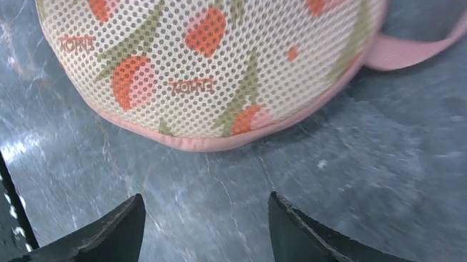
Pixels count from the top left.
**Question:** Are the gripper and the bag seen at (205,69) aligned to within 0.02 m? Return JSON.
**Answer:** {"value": false}

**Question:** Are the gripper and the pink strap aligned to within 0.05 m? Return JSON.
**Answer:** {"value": false}

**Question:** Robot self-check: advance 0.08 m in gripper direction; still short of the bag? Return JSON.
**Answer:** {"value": false}

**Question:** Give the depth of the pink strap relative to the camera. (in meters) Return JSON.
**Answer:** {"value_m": 0.162}

